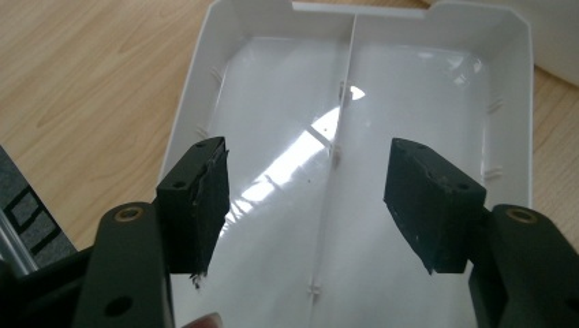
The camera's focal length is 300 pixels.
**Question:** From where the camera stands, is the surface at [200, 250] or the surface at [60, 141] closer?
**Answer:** The surface at [200, 250]

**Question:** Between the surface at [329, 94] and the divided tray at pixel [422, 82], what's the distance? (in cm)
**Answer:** 5.5 cm

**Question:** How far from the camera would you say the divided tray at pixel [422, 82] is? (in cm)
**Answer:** 17.5 cm

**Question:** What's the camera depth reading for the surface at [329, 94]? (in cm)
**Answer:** 18.1 cm

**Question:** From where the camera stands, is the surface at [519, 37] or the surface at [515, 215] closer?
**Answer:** The surface at [515, 215]

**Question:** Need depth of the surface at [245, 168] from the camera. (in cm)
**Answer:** 17.7 cm

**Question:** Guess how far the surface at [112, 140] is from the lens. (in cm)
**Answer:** 19.4 cm

